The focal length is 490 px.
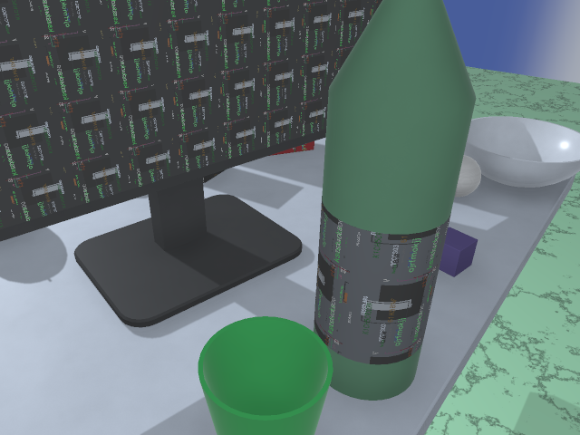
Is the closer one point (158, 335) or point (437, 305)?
point (158, 335)

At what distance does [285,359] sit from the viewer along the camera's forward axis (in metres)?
0.347

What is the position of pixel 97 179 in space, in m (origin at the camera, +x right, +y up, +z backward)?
(-0.177, 0.035, -0.443)

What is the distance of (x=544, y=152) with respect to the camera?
0.772 meters

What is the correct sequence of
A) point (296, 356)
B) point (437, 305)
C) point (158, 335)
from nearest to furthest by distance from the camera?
point (296, 356), point (158, 335), point (437, 305)

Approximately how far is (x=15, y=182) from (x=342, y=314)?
285mm

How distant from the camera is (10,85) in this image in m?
0.365

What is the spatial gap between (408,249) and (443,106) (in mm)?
93

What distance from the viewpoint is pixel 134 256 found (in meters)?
0.533

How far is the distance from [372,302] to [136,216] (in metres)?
0.385

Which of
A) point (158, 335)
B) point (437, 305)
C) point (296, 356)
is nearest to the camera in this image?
point (296, 356)

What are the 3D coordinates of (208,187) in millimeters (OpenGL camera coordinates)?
(-116, 43, -699)

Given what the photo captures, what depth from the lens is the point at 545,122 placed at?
77.5cm

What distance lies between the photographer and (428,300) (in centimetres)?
36.0

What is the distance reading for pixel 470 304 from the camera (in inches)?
19.54

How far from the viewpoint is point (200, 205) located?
54.8cm

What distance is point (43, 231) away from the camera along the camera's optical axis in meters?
0.589

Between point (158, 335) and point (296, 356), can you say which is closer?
point (296, 356)

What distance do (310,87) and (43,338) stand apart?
1.258ft

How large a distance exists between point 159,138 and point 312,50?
0.203m

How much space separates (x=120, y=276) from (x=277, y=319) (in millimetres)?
233

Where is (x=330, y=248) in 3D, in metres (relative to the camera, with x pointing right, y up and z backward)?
(0.028, -0.022, -0.345)
